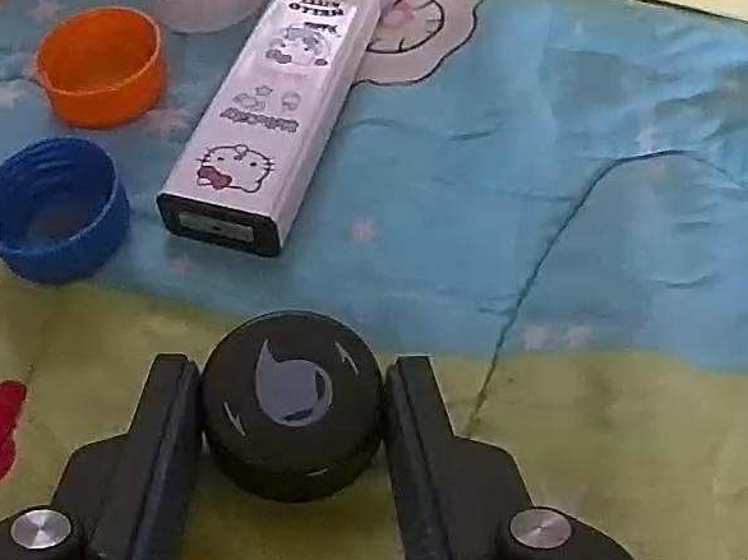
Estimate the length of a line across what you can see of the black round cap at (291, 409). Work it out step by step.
Actual size ≈ 3.0 cm
Opposite edges: (288, 311), (294, 500)
Size in the image = √((294 - 288)² + (500 - 311)²) = 189 px
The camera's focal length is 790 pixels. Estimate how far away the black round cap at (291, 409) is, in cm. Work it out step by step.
Distance from the camera = focal length · actual size / size in the image = 790 · 3.0 / 189 = 12.5 cm
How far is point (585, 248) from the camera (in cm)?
14.6
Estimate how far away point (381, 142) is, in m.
0.167
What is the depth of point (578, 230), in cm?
14.9
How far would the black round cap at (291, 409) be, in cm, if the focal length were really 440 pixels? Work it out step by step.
Distance from the camera = focal length · actual size / size in the image = 440 · 3.0 / 189 = 7.0 cm
